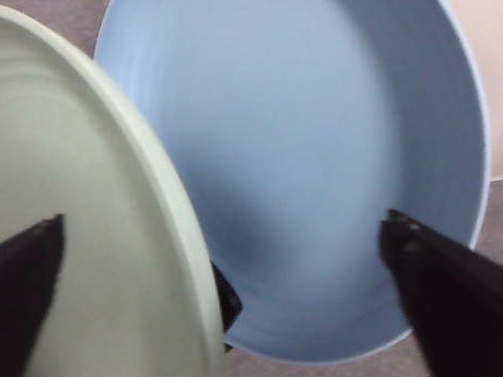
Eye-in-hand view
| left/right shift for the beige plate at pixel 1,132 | Left by 3.4 in. |
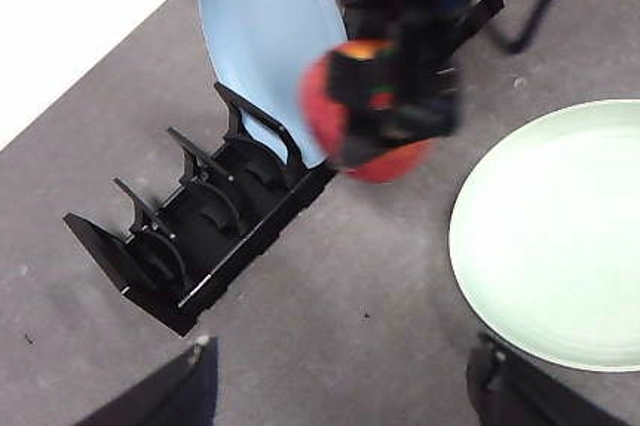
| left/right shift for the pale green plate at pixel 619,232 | Right by 7.2 in. |
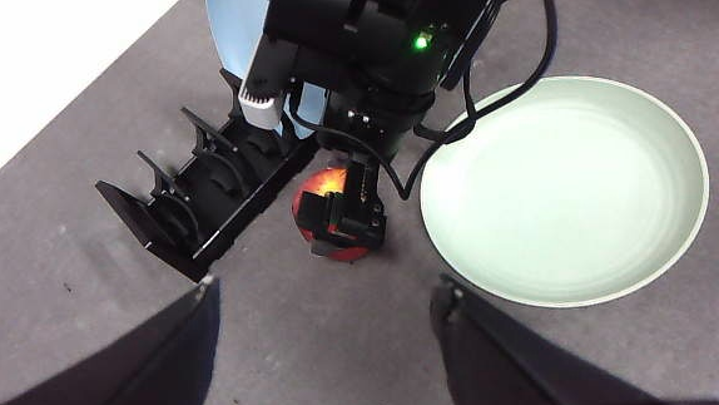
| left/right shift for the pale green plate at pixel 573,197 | Right by 7.5 in. |
